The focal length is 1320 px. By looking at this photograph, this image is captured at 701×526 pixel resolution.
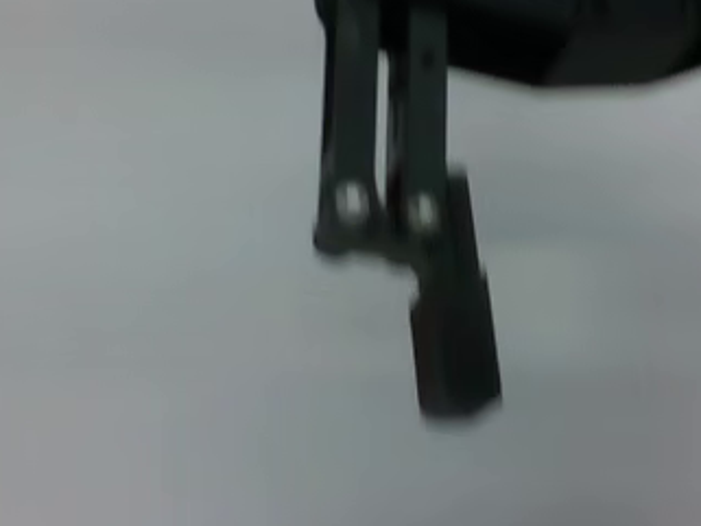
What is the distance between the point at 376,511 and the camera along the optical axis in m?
0.36

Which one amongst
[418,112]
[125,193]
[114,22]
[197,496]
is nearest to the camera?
[418,112]

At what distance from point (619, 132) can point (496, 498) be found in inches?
6.53

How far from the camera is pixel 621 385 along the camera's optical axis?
0.39m

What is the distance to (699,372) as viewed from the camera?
15.54 inches

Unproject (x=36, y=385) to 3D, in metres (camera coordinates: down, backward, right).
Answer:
(0.035, -0.386, -0.091)

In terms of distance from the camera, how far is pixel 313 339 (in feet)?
1.31

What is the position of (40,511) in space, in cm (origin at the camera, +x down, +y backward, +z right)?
(6.6, -35.6, -8.2)

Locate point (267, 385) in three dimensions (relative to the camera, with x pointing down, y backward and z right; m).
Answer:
(0.036, -0.388, -0.024)

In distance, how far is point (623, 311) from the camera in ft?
1.35

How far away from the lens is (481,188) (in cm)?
44.9

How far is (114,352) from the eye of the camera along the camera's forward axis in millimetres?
395

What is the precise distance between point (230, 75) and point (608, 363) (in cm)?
18.2

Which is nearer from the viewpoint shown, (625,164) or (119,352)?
(119,352)

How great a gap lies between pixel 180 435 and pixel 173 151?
0.399 feet

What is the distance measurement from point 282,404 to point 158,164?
113 millimetres

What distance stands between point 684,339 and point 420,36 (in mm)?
232

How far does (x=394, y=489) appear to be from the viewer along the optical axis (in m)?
0.36

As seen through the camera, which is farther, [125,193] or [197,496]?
[125,193]

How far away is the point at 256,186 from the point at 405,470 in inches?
4.88

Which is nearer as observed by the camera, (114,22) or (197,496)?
(197,496)

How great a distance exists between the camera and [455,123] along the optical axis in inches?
18.59

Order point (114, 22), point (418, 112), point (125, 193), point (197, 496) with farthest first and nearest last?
point (114, 22) → point (125, 193) → point (197, 496) → point (418, 112)
